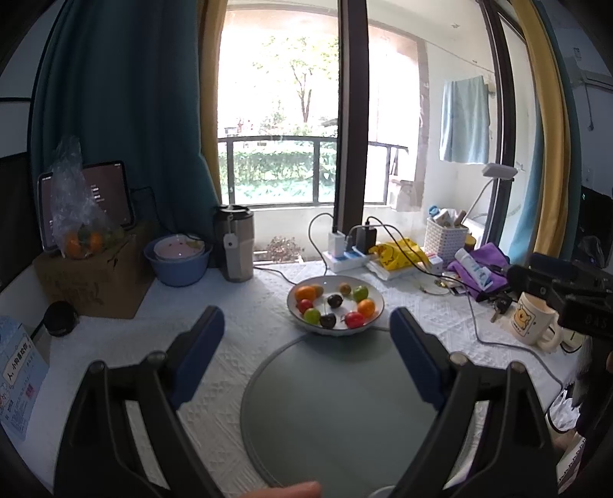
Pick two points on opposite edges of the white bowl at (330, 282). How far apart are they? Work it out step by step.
Real size ≈ 17.3 cm
Opposite edges: (287, 305), (384, 305)
Apparent size = 384 − 287 = 97 px
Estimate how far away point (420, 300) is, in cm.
45.1
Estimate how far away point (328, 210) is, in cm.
214.7
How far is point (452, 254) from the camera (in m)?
0.55
